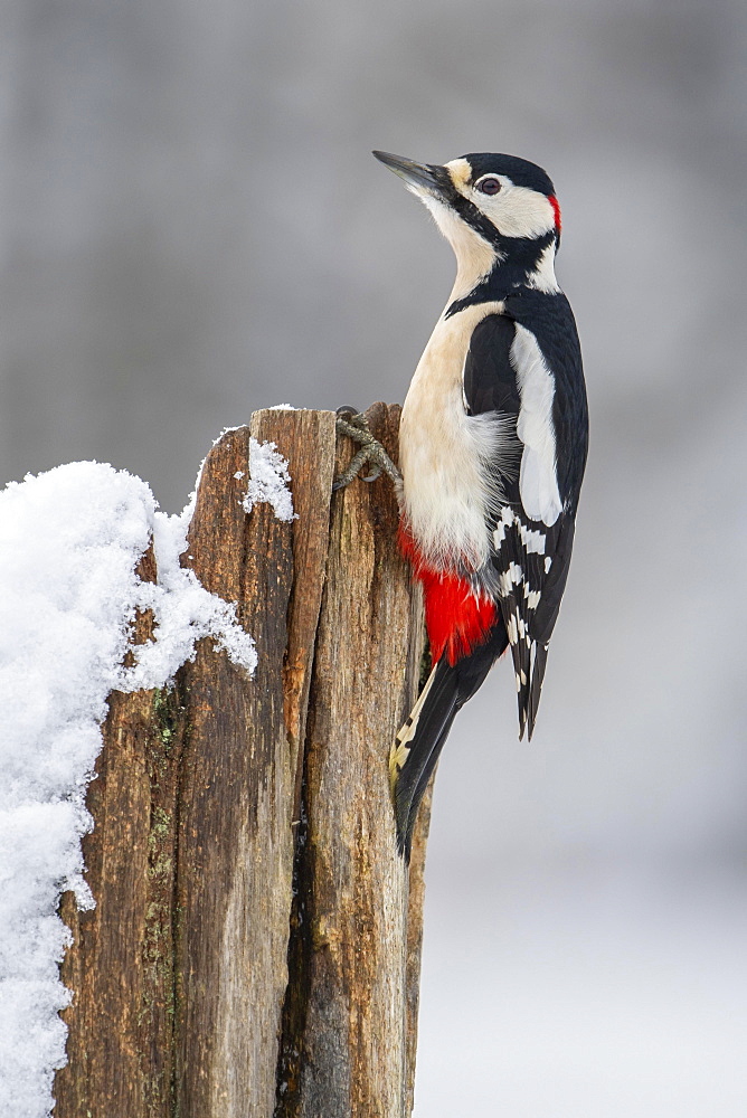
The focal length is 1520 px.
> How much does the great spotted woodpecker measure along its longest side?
Best guess, 20.8 cm.
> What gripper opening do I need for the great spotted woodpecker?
About 5.3 cm, judging by the image.
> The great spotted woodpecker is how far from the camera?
I'd estimate 44.5 cm.
